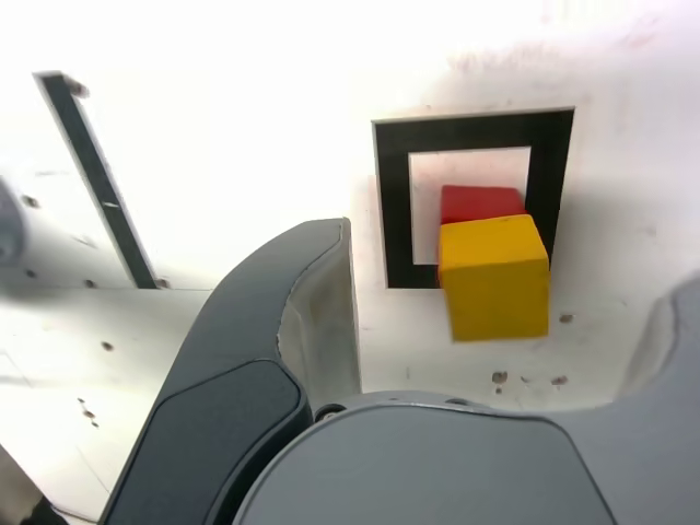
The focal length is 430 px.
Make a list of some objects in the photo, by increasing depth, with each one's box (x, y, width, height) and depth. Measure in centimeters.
yellow cube: [439, 214, 111, 127], 17.5 cm
red cube: [440, 185, 87, 40], 21.8 cm

